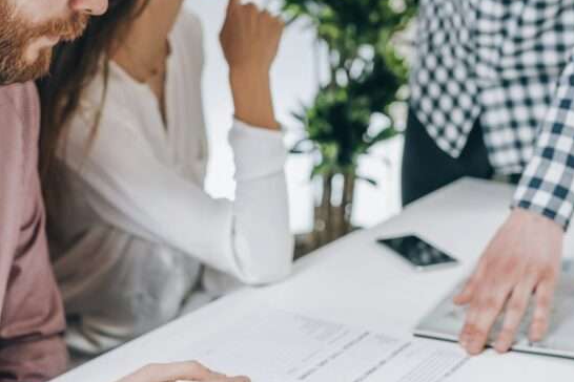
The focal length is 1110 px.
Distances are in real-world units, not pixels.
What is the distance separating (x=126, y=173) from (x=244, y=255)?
0.21 meters

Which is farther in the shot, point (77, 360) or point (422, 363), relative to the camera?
point (77, 360)

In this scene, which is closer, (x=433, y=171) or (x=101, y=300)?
(x=101, y=300)

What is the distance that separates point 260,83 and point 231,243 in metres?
0.25

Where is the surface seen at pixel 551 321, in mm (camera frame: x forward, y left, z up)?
(1290, -309, -153)

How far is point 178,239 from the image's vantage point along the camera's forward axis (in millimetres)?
1539

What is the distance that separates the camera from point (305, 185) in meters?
2.93

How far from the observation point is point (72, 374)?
119 centimetres

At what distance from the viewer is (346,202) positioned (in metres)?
2.50

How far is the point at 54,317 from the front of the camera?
147 cm

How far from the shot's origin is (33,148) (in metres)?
1.36

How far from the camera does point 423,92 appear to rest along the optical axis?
1955 mm

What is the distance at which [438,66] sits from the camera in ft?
6.25

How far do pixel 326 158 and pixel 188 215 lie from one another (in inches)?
36.0

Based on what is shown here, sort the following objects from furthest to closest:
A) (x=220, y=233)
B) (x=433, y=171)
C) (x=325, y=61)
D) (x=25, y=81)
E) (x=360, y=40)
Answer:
(x=325, y=61) → (x=360, y=40) → (x=433, y=171) → (x=220, y=233) → (x=25, y=81)

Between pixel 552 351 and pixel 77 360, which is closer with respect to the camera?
pixel 552 351

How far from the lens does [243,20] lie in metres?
1.63

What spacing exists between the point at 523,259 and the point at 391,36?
1.12 meters

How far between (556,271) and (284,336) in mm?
338

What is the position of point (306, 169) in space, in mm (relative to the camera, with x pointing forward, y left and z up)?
(3158, -56, 61)

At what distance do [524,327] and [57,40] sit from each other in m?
0.61

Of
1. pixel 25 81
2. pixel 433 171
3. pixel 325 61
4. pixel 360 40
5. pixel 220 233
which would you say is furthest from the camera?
pixel 325 61

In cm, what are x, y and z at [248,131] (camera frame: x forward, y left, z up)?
(154, 5, 8)
